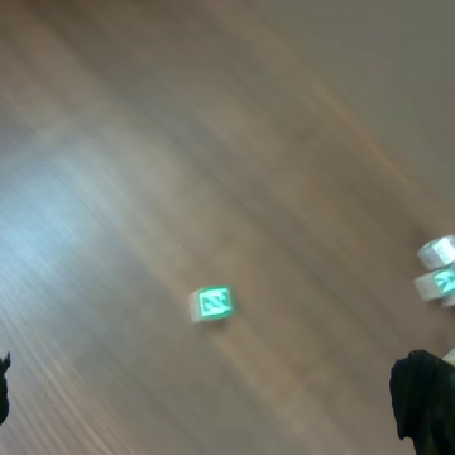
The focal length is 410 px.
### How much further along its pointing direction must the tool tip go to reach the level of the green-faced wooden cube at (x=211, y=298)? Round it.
Around 27 cm to go.

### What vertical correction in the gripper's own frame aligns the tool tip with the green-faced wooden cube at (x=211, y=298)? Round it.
It's 17 cm down.

